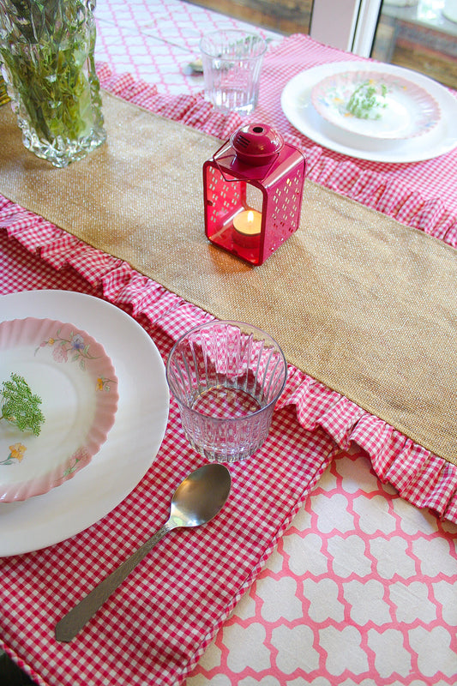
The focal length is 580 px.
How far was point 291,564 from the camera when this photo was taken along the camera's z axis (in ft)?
2.13

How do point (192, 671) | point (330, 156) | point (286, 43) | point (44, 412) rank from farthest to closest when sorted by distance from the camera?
point (286, 43) → point (330, 156) → point (44, 412) → point (192, 671)

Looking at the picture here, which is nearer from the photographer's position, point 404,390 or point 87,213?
point 404,390

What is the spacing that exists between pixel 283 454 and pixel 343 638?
211 mm

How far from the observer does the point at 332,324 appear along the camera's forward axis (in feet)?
2.80

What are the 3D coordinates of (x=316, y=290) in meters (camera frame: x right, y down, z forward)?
(0.14, -0.08, 0.90)

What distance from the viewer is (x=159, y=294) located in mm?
894

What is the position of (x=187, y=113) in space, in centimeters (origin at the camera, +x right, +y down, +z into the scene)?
(-9, -48, 121)

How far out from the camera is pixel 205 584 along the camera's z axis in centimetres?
61

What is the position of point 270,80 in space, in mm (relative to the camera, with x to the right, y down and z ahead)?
(97, -605, 1326)

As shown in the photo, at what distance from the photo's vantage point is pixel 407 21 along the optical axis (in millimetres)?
1870

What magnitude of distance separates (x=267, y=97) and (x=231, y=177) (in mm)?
516

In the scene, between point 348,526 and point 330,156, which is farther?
point 330,156

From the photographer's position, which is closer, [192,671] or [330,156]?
[192,671]

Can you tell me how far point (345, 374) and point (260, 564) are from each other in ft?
0.95

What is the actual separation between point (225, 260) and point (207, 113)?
422mm

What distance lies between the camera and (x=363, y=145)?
113 centimetres

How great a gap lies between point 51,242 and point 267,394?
46cm

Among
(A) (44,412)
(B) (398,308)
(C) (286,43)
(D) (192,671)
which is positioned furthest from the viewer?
(C) (286,43)

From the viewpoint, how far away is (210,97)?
4.10 feet

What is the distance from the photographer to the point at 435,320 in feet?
2.81

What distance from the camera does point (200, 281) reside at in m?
0.91

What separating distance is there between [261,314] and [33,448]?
0.38m
